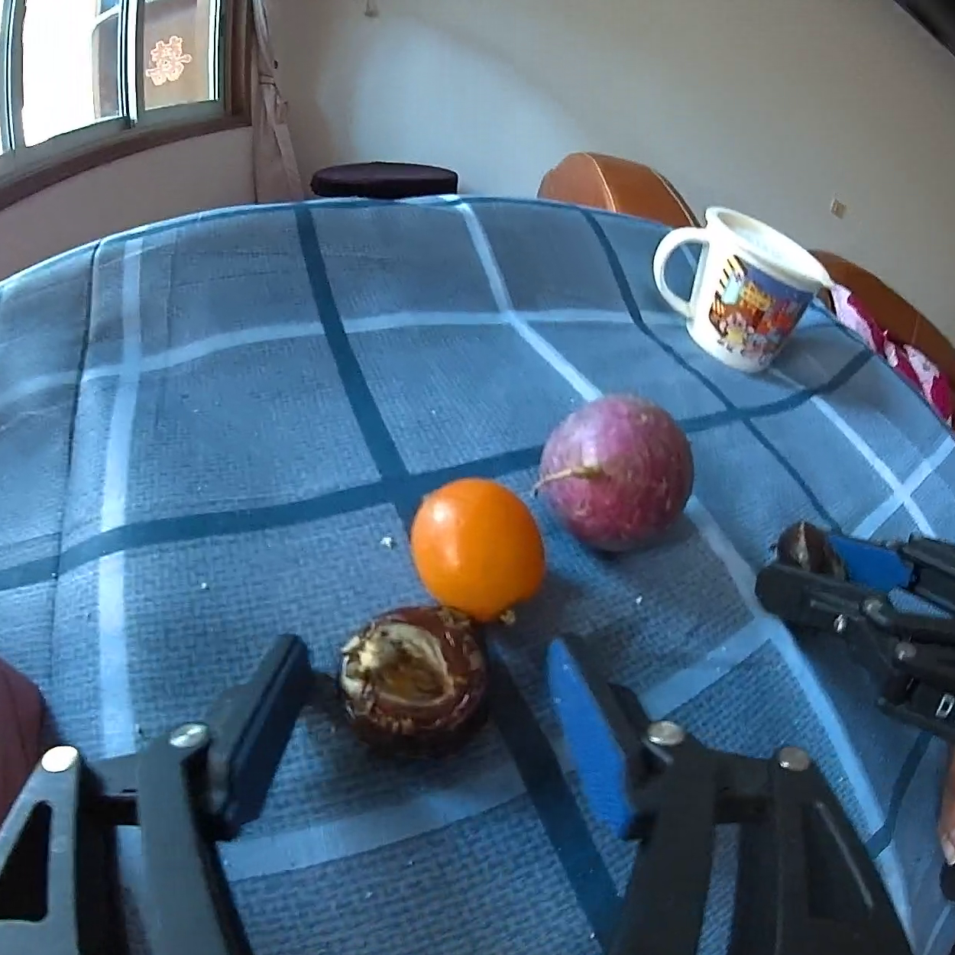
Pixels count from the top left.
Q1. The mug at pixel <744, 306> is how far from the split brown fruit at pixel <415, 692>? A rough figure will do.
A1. 30 cm

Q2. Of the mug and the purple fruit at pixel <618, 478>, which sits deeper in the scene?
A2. the mug

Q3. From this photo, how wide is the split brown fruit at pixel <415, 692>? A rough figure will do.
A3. 3 cm

